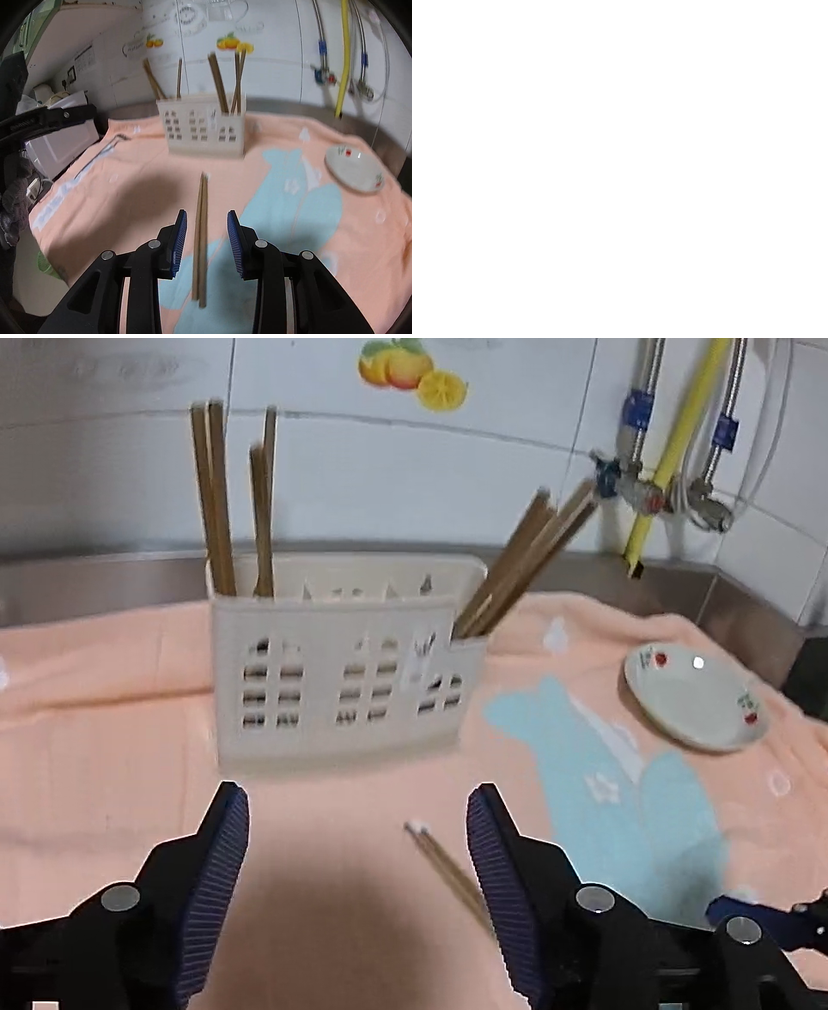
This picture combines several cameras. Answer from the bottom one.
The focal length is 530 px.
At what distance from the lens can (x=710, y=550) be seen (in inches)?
25.70

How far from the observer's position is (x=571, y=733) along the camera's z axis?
0.478 metres

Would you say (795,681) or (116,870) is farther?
(795,681)

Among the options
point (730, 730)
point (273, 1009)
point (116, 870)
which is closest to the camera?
point (273, 1009)

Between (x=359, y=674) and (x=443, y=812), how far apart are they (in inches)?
4.69

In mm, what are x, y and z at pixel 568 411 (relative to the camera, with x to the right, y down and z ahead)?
(156, -252, 456)

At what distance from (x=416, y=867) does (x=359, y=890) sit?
1.66 inches

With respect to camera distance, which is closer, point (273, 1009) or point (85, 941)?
point (85, 941)

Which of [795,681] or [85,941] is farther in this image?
[795,681]

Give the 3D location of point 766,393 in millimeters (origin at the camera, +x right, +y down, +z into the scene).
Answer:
(487, -366, 519)

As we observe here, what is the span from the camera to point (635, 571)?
0.582 meters

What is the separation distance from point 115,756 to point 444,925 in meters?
0.256

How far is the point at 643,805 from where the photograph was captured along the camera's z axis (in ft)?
1.350

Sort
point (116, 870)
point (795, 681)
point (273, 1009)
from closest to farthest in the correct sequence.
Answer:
1. point (273, 1009)
2. point (116, 870)
3. point (795, 681)

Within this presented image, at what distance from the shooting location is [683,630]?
0.609 metres

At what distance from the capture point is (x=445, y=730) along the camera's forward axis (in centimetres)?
40.8

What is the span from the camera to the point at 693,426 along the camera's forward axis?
47.4 centimetres

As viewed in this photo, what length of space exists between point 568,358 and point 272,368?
0.275 meters

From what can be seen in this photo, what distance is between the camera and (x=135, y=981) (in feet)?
0.193

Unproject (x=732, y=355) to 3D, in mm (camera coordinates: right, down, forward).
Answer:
(375, -353, 439)

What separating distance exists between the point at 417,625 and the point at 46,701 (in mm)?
297

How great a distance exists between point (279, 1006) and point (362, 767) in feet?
0.629

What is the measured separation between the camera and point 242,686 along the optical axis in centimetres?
31.0
